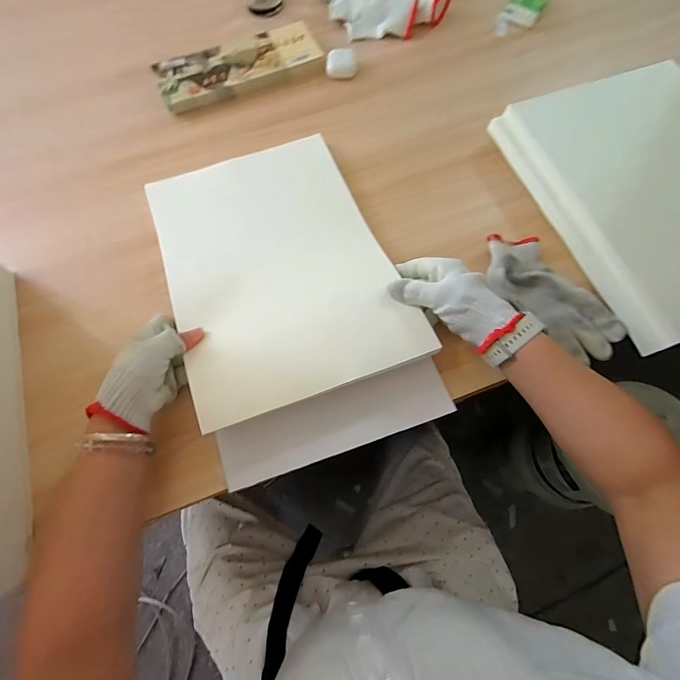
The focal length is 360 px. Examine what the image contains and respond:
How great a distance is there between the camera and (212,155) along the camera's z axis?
580 millimetres

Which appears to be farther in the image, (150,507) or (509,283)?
(509,283)

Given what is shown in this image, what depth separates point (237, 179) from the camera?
515 mm

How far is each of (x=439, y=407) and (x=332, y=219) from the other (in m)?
0.28

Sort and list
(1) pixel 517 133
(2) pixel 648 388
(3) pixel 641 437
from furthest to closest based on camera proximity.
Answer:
(2) pixel 648 388
(1) pixel 517 133
(3) pixel 641 437

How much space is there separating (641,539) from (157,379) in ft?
1.49

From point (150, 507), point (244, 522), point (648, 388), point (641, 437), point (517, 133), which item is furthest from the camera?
point (648, 388)

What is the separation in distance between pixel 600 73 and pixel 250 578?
102.5cm

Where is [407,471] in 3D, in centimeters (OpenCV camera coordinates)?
(12.4, 24.7, 67.8)

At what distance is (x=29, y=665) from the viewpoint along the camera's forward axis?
24.2 cm

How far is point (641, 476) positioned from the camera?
0.31m

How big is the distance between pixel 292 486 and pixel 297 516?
0.09 metres

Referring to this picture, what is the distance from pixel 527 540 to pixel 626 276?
938 millimetres

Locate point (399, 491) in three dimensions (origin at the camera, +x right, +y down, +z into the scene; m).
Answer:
(0.104, 0.274, 0.650)

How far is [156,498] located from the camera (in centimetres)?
35.3

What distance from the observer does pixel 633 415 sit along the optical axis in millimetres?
326

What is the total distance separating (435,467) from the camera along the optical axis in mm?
683

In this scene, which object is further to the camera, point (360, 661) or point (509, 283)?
point (509, 283)

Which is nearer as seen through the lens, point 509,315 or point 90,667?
point 90,667

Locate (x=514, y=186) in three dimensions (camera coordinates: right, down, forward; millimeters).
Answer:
(241, -213, 525)

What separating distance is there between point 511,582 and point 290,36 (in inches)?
35.96

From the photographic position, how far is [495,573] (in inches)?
20.70

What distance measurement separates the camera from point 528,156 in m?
0.51
